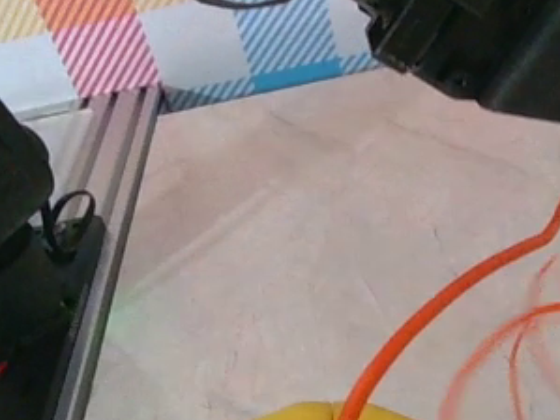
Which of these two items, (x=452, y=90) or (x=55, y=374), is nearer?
(x=452, y=90)

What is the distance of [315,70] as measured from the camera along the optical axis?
0.72 metres

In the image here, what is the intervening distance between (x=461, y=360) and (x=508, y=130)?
21.5 centimetres

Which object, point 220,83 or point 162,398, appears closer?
point 162,398

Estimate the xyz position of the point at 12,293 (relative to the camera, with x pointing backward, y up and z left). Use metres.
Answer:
(-0.427, -0.047, 0.151)

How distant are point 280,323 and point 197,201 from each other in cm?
15.0

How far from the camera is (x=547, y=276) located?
0.41m

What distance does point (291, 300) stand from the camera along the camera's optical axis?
444 mm

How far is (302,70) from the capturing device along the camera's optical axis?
0.72 metres

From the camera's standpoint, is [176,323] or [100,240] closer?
[176,323]

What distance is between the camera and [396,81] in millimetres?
622

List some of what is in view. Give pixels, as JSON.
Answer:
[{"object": "orange-red cable", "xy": [480, 276]}]

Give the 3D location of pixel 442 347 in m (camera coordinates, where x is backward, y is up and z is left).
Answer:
(-0.388, -0.072, -0.086)

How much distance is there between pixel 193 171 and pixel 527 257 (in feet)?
0.89

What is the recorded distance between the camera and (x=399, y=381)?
37.8 centimetres

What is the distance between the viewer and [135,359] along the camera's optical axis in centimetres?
43.6

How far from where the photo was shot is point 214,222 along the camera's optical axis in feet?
1.72

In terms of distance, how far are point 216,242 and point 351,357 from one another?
0.14 meters
